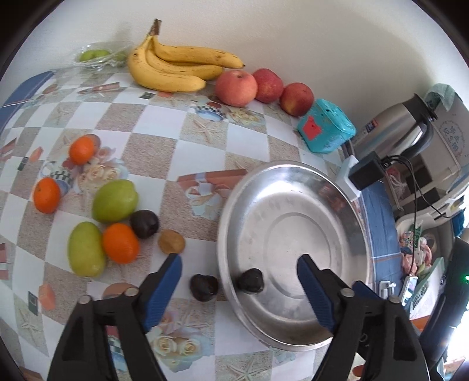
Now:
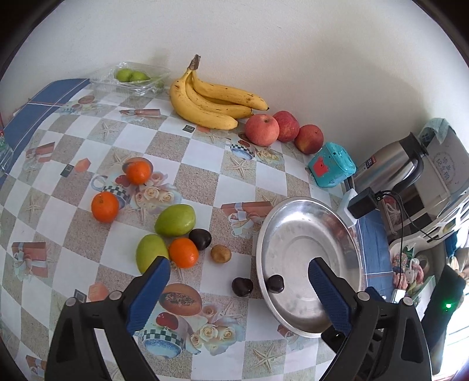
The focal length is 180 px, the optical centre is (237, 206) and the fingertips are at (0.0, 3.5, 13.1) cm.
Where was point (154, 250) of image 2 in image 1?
[81, 241]
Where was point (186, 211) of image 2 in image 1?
[121, 188]
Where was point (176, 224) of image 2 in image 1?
[108, 205]
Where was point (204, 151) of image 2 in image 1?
[161, 116]
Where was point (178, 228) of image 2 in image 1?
[111, 211]
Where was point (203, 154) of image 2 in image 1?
[160, 120]
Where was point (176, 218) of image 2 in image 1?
[107, 198]
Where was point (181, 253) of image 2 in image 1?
[113, 244]
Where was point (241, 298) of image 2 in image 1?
[202, 302]
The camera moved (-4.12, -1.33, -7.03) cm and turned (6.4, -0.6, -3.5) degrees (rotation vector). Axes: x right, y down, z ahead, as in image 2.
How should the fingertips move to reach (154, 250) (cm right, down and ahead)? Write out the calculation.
In image 1: (81, 241)
Lens distortion: too large to triangulate
Depth by eye ~ 17.4 cm
Right of the camera ~ -8.9 cm
Down from the camera ~ 4.7 cm
Offset = (right, down, depth) - fingertips = (-8.9, 4.7, 17.4) - (0.0, 3.5, 13.1) = (-8.9, 1.2, 4.3) cm
Between the fingers? no
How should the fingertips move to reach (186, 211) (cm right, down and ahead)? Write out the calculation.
In image 1: (121, 188)
Lens distortion: too large to triangulate
Depth by eye ~ 21.1 cm
Right of the camera ~ -6.2 cm
Down from the camera ~ 0.6 cm
Offset = (right, down, depth) - fingertips = (-6.2, 0.6, 21.1) - (0.0, 3.5, 13.1) = (-6.2, -2.9, 8.0) cm
Between the fingers? no
